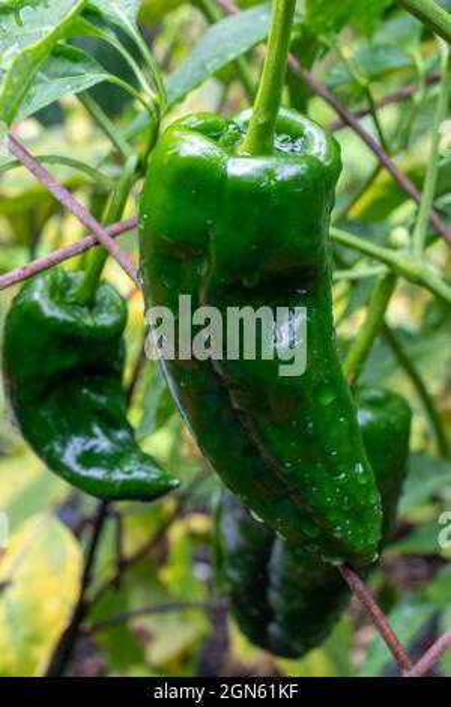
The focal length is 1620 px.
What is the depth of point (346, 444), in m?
0.430
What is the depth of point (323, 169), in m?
0.397
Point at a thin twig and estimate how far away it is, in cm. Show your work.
Location: (81, 599)
Edge pixels: (57, 676), (105, 501)
Apparent size = √((105 − 57)² + (676 − 501)²) = 181 px
Physical size ≈ 7.6 cm
Depth = focal length × physical size ÷ apparent size = 1620 × 7.6 ÷ 181 = 68.0 cm
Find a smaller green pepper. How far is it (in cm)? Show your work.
Location: (287, 569)
Edge pixels: (245, 635), (405, 400)
Apparent size = √((405 − 245)² + (635 − 400)²) = 284 px
Physical size ≈ 9.6 cm
Depth = focal length × physical size ÷ apparent size = 1620 × 9.6 ÷ 284 = 54.8 cm
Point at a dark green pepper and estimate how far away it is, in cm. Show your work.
Location: (262, 265)
Edge pixels: (208, 116), (320, 554)
Apparent size = √((320 − 208)² + (554 − 116)²) = 452 px
Physical size ≈ 11.4 cm
Depth = focal length × physical size ÷ apparent size = 1620 × 11.4 ÷ 452 = 40.9 cm
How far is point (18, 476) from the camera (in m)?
0.716
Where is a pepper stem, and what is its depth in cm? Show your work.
Location: (108, 218)
Edge pixels: (81, 304), (134, 155)
Apparent size = √((134 − 81)² + (304 − 155)²) = 158 px
Physical size ≈ 4.6 cm
Depth = focal length × physical size ÷ apparent size = 1620 × 4.6 ÷ 158 = 47.2 cm
